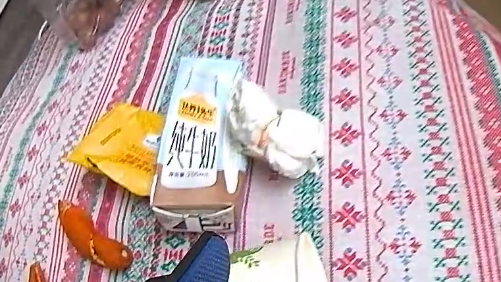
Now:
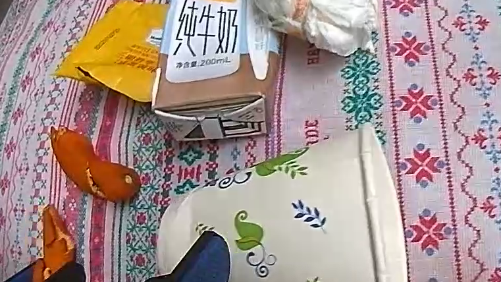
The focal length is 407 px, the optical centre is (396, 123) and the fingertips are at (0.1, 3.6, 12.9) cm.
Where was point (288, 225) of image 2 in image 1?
out of view
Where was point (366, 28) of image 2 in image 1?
[313, 156]
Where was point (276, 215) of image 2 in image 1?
out of view
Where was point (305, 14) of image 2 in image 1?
[266, 145]
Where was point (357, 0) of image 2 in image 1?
[307, 136]
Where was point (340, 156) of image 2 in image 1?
[282, 255]
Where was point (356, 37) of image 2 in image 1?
[305, 163]
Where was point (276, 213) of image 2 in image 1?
out of view
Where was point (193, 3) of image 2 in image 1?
[182, 124]
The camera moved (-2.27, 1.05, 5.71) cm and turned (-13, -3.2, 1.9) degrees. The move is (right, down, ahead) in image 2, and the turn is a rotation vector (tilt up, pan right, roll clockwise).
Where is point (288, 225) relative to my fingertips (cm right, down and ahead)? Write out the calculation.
In image 1: out of view, so can't triangulate
Depth by eye ≈ 11.7 cm
Right of the camera ≈ -3.3 cm
Down from the camera ≈ 3.1 cm
From the fingertips = (right, down, depth) - fingertips = (-3.3, 3.1, 11.7) - (0.1, 3.6, 12.9) = (-3.4, -0.5, -1.2) cm
Would closing now pinch that exact spot? maybe
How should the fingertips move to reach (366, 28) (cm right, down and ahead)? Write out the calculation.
In image 1: (313, 156)
Lens distortion: too large to triangulate
Depth by eye ≈ 17.6 cm
Right of the camera = (x - centre x) × depth / focal length = (366 - 396) × 17.6 / 407 = -1.3 cm
Down from the camera = (y - centre y) × depth / focal length = (28 - 123) × 17.6 / 407 = -4.1 cm
From the fingertips = (right, down, depth) - fingertips = (-1.3, -4.1, 17.6) - (0.1, 3.6, 12.9) = (-1.4, -7.7, 4.7) cm
Would closing now pinch that exact spot? no
